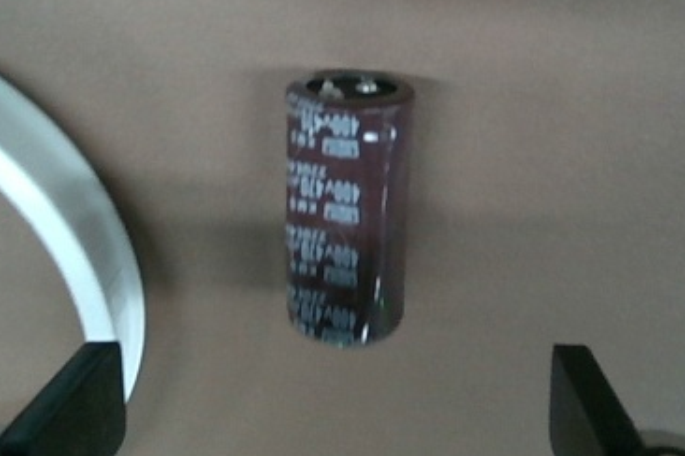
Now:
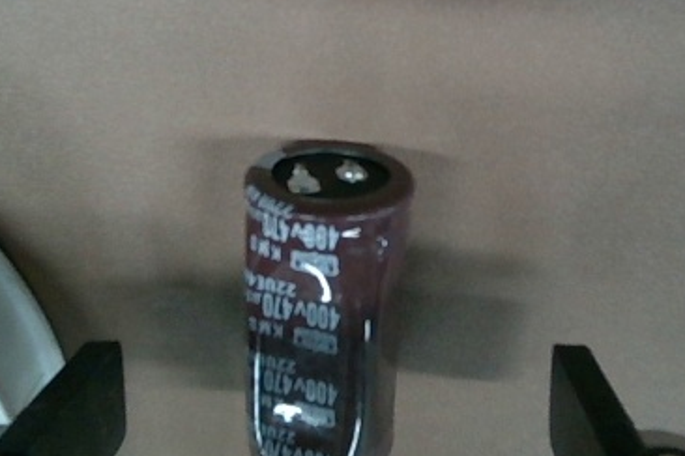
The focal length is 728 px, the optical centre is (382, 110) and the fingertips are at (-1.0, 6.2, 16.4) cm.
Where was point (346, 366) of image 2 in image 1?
[365, 234]
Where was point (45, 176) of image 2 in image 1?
[126, 99]
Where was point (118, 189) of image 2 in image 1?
[185, 110]
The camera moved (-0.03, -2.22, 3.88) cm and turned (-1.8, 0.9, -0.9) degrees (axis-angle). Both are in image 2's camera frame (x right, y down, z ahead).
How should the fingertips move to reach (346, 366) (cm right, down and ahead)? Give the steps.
In image 1: (365, 234)
Lens distortion: small
Corrected for the turn = (365, 234) rotated by (1.8, -0.9, 0.9) degrees = (352, 210)
Parallax in y = 210 − 366 = -156 px
Pixels from centre = 210 − 110 = 100 px
Depth = (focal length × move down − pixels from centre × move ahead) ÷ parallax = (728 × (-2.22) − 100 × 3.88) ÷ (-156) = (-1616.16 − 388) ÷ (-156) = -2004.16 ÷ (-156) = 12.8 cm
Right of the camera = (x − centre x) × depth ÷ focal length = (346 − 382) × 12.8 ÷ 728 = -0.6 cm
Down from the camera = (y − centre y) × depth ÷ focal length = (366 − 110) × 12.8 ÷ 728 = 4.5 cm
Offset = (right, down, depth) − fingertips = (-0.6, 4.5, 12.8) − (-1.0, 6.2, 16.4) = (0.4, -1.7, -3.6) cm
Between the fingers? no
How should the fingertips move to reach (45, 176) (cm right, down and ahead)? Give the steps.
In image 1: (126, 99)
Lens distortion: small
Corrected for the turn = (126, 99) rotated by (1.8, -0.9, 0.9) degrees = (113, 72)
Parallax in y = 72 − 176 = -104 px
Pixels from centre = 72 − 110 = -38 px
Depth = (focal length × move down − pixels from centre × move ahead) ÷ parallax = (728 × (-2.22) − (-38) × 3.88) ÷ (-104) = (-1616.16 − (-147.44)) ÷ (-104) = -1468.72 ÷ (-104) = 14.1 cm
Right of the camera = (x − centre x) × depth ÷ focal length = (45 − 382) × 14.1 ÷ 728 = -6.5 cm
Down from the camera = (y − centre y) × depth ÷ focal length = (176 − 110) × 14.1 ÷ 728 = 1.3 cm
Offset = (right, down, depth) − fingertips = (-6.5, 1.3, 14.1) − (-1.0, 6.2, 16.4) = (-5.5, -4.9, -2.3) cm
Between the fingers? no
